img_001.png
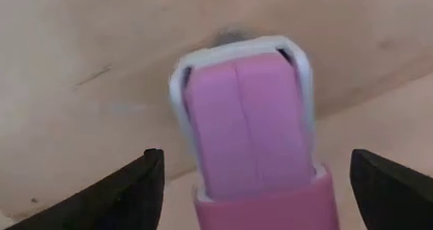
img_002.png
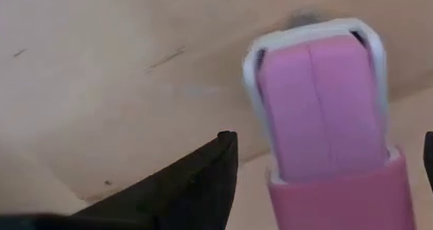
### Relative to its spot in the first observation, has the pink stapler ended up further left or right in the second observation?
right

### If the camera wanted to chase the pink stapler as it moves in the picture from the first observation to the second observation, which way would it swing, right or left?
right

